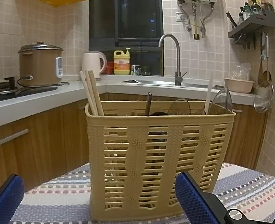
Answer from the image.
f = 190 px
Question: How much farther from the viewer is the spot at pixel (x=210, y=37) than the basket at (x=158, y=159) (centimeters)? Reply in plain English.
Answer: In this image, the spot at pixel (x=210, y=37) is behind the basket at (x=158, y=159) by roughly 127 centimeters.

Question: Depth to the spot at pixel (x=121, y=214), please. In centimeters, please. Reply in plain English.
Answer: The camera is separated from the spot at pixel (x=121, y=214) by 23 centimeters.

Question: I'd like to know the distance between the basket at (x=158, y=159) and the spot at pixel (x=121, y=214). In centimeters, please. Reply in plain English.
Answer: The straight-line distance between the basket at (x=158, y=159) and the spot at pixel (x=121, y=214) is 9 centimeters.

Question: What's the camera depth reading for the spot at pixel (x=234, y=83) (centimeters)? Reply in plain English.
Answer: The estimated depth of the spot at pixel (x=234, y=83) from the camera is 115 centimeters.

